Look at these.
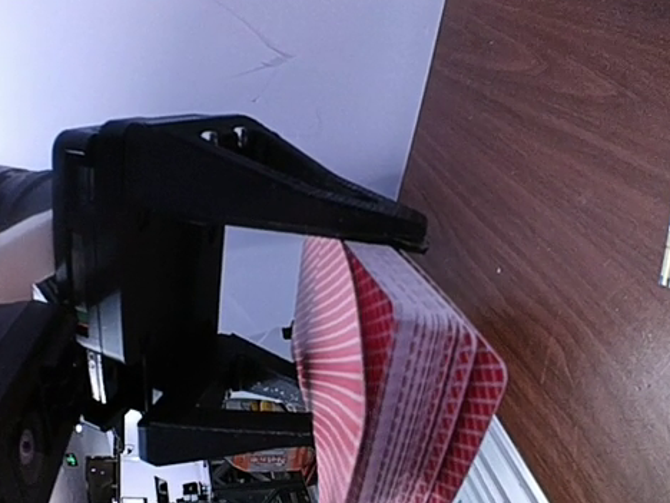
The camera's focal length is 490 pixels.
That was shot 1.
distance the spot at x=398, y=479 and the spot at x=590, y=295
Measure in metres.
0.260 m.
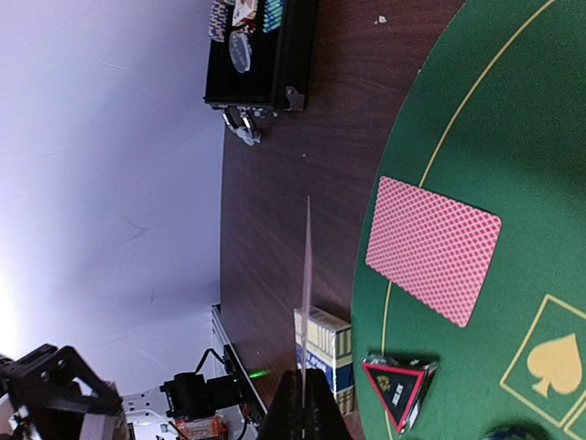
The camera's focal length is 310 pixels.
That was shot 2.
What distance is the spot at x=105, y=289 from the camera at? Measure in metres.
0.558 m.
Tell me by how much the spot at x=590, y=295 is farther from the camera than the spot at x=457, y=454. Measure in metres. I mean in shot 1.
0.209 m.
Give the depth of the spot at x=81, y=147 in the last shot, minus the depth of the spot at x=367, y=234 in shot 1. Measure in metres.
0.326 m.
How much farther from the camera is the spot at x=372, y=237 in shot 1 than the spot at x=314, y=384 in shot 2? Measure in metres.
0.043 m.
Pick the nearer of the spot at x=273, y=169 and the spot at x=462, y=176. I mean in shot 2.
The spot at x=462, y=176.
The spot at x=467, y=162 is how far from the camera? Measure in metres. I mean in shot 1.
0.439 m.
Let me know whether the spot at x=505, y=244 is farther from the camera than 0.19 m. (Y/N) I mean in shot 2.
N.
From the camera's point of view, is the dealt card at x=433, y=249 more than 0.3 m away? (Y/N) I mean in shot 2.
N.
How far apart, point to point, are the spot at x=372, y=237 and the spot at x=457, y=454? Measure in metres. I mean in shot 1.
0.057 m.
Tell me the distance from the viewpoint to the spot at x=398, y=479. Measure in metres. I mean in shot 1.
0.094 m.
